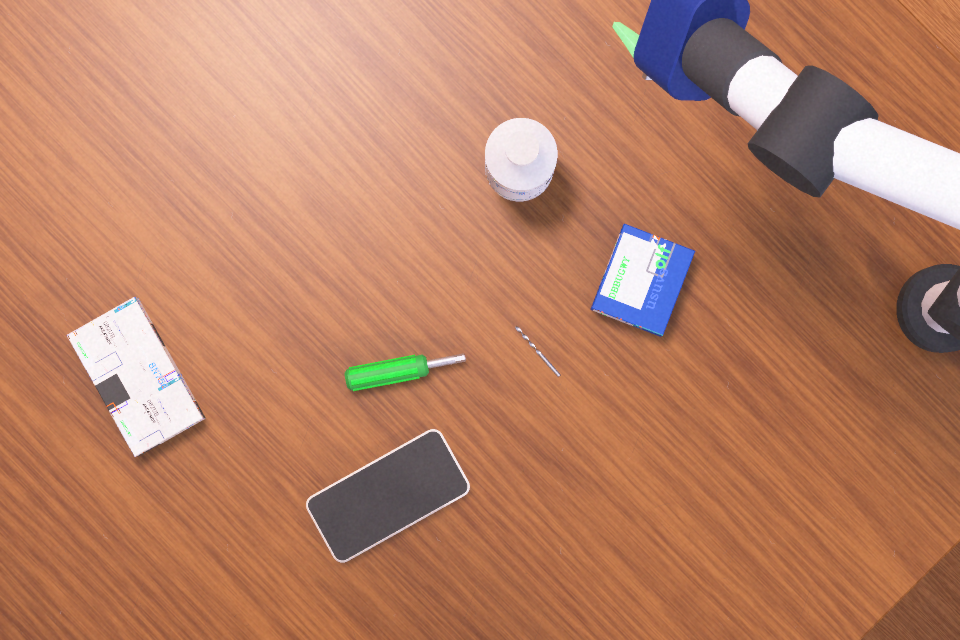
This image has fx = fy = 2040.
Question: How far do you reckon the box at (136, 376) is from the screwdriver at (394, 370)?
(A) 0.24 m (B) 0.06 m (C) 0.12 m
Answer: A

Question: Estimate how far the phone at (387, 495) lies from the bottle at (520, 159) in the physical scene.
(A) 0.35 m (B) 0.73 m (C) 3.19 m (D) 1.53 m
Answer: A

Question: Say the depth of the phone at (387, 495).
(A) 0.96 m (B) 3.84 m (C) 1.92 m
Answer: C

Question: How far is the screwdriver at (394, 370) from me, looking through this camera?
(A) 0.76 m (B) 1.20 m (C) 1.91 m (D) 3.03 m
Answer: C

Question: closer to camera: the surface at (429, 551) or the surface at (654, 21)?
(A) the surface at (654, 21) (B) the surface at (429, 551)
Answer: A

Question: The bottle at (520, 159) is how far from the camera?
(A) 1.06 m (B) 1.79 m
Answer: B

